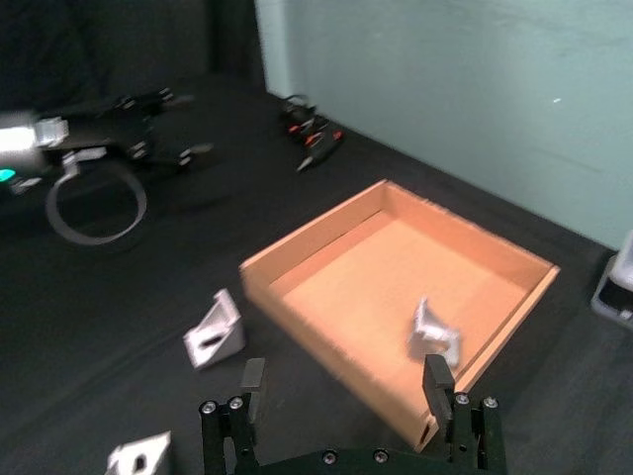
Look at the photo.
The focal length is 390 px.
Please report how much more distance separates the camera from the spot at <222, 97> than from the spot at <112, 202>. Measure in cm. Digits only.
27

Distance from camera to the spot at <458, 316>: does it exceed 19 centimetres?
yes

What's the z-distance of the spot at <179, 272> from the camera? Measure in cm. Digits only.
39

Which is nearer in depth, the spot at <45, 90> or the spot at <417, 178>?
spot at <417, 178>

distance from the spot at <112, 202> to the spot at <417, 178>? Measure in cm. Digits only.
40

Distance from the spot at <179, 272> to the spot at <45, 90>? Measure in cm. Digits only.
63

